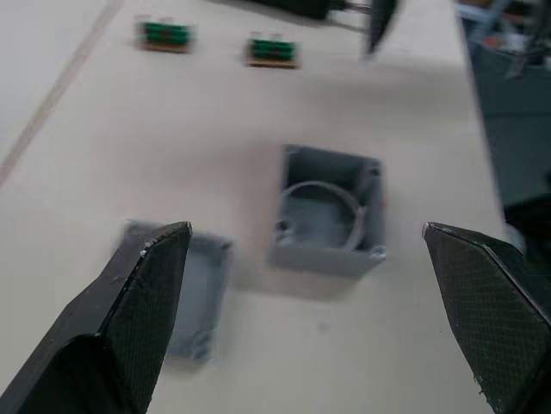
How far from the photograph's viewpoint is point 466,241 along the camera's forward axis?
0.265ft

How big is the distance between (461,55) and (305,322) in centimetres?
38.6

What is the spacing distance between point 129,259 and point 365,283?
192 mm

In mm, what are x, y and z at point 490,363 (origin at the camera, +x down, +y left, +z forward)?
(33, -45, 70)

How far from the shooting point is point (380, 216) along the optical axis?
0.716 ft

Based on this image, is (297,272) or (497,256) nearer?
(497,256)

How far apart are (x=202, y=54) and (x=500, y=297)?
0.334 meters

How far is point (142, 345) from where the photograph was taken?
2.66 inches

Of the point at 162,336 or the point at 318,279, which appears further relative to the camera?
the point at 318,279

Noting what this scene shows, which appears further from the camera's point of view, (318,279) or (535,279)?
(318,279)

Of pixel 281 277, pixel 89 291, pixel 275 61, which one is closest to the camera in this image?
pixel 89 291

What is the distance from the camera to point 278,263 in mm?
229

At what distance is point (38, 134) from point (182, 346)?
0.199 meters

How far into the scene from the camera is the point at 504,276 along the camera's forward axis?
6.7cm

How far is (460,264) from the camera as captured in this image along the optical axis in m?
0.083

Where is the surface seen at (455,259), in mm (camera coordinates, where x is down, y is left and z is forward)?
(14, -45, 86)

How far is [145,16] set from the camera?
1.137 feet

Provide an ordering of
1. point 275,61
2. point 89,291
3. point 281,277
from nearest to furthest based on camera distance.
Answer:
point 89,291
point 281,277
point 275,61

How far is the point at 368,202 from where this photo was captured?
0.776 ft

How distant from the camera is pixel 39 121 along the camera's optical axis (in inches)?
10.45

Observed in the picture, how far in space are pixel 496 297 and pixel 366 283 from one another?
0.168 m

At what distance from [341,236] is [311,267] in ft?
0.110

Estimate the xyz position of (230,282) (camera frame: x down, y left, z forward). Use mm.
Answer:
(50, 31, 224)
